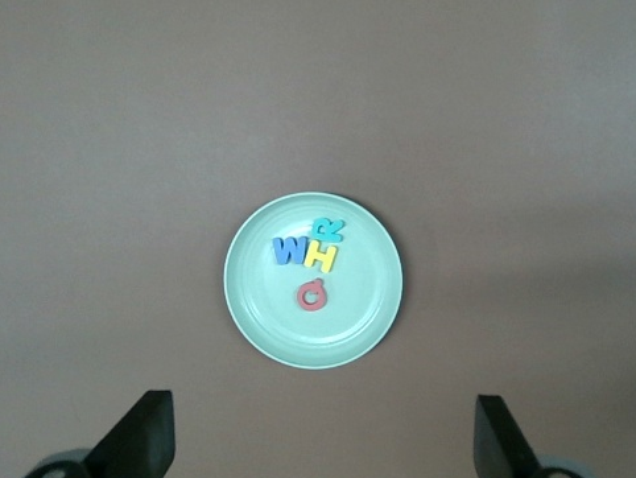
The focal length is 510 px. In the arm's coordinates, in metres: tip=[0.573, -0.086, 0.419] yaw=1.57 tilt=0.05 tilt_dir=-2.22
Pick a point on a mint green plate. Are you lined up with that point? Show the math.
Mint green plate: pixel (363, 281)
Where the gripper would land: (365, 260)
Gap right in the image ≈ -0.003 m
Gap up in the image ≈ -0.024 m
Image right, in the arm's axes = (cos(yaw), sin(yaw)) = (cos(1.57), sin(1.57)) = (0.001, 1.000)
Image up, in the arm's axes = (-sin(yaw), cos(yaw)) = (-1.000, 0.001)
Move = gap right × image right + gap up × image up = -0.003 × (0.001, 1.000) + (-0.024) × (-1.000, 0.001) = (0.024, -0.003) m
New position = tip + move = (0.573, -0.086) + (0.024, -0.003) = (0.597, -0.089) m
Length of the move = √(0.024² + (-0.003)²) = 0.024 m
Lined up (within 0.02 m)? 0.024 ≥ 0.02, so no
